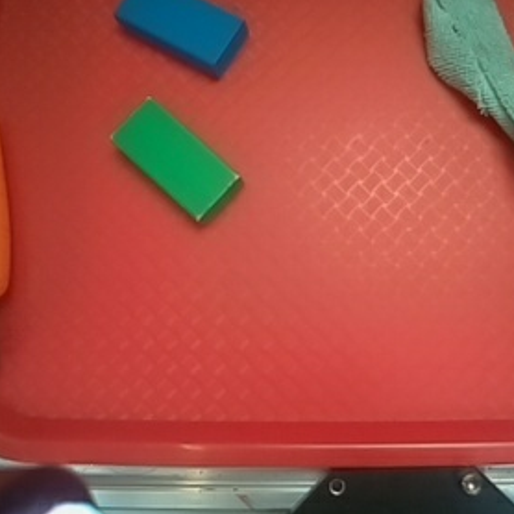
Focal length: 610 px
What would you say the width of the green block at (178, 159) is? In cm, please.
3.0
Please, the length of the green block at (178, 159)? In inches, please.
2.4
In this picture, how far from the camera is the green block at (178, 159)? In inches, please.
11.4
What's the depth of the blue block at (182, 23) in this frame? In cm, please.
29.8
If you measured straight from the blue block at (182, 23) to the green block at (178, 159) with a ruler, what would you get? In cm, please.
7.0
